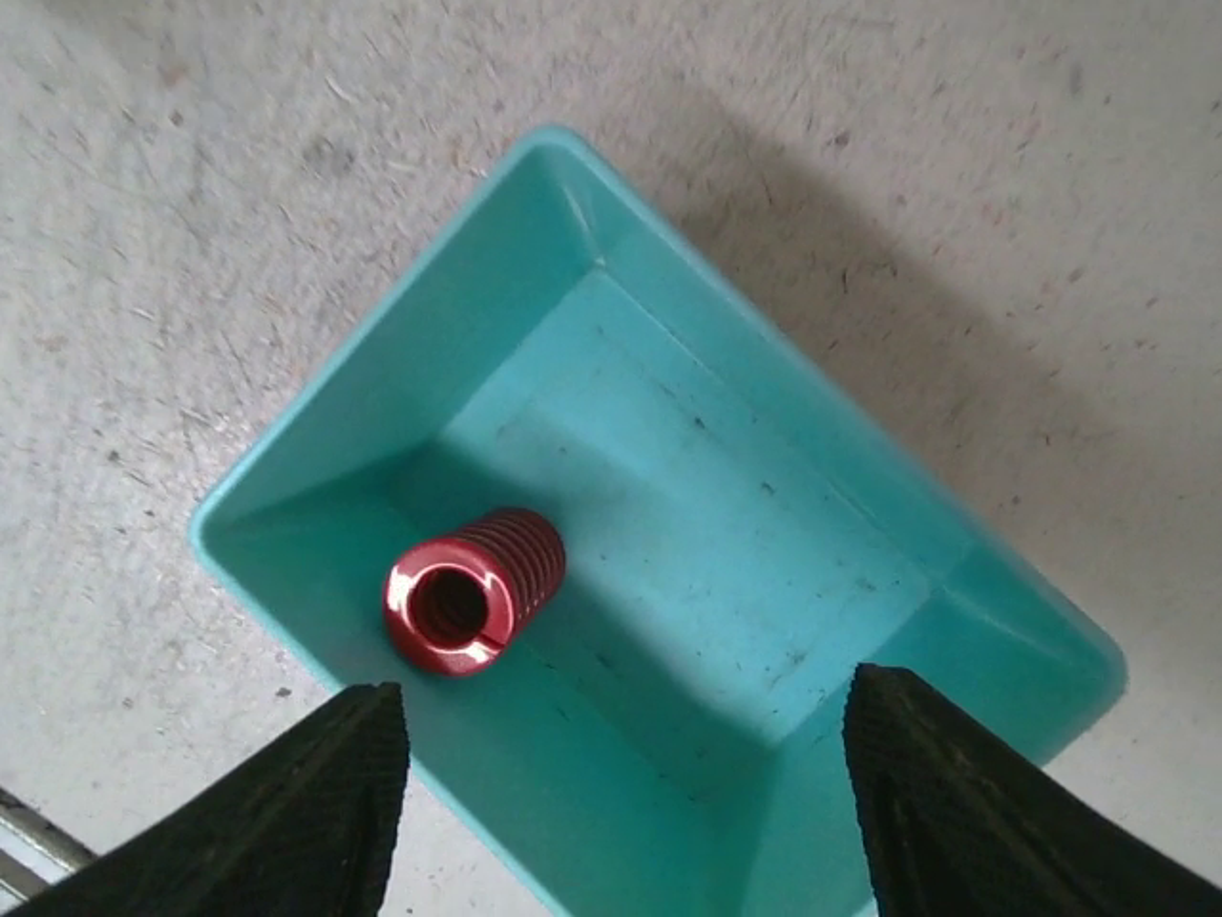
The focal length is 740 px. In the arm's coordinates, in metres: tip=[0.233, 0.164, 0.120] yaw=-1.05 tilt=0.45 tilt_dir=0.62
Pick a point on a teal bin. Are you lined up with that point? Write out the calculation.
Teal bin: at (562, 363)
Spot straight below the gripper: (637, 570)
Error right in the image ≈ -0.020 m
Error up in the image ≈ 0.055 m
Image right, in the arm's axes = (cos(yaw), sin(yaw)) = (cos(-1.05), sin(-1.05)) = (0.498, -0.867)
Image up, in the arm's axes = (-sin(yaw), cos(yaw)) = (0.867, 0.498)
Move = error right × image right + error up × image up = -0.020 × (0.498, -0.867) + 0.055 × (0.867, 0.498) = (0.038, 0.045) m
Target = tip + move = (0.233, 0.164) + (0.038, 0.045) = (0.271, 0.209) m
Length of the move = √(0.038² + 0.045²) = 0.059 m
Lined up (within 0.02 m)? 0.059 ≥ 0.02, so no
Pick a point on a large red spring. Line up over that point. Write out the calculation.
Large red spring: at (468, 587)
Spot straight below the gripper: (637, 570)
Error right in the image ≈ -0.038 m
Error up in the image ≈ 0.001 m
Image right, in the arm's axes = (cos(yaw), sin(yaw)) = (cos(-1.05), sin(-1.05)) = (0.498, -0.867)
Image up, in the arm's axes = (-sin(yaw), cos(yaw)) = (0.867, 0.498)
Move = error right × image right + error up × image up = -0.038 × (0.498, -0.867) + 0.001 × (0.867, 0.498) = (-0.018, 0.033) m
Target = tip + move = (0.233, 0.164) + (-0.018, 0.033) = (0.215, 0.197) m
Length of the move = √((-0.018)² + 0.033²) = 0.038 m
Lined up before the move (within 0.02 m)? 0.038 ≥ 0.02, so no
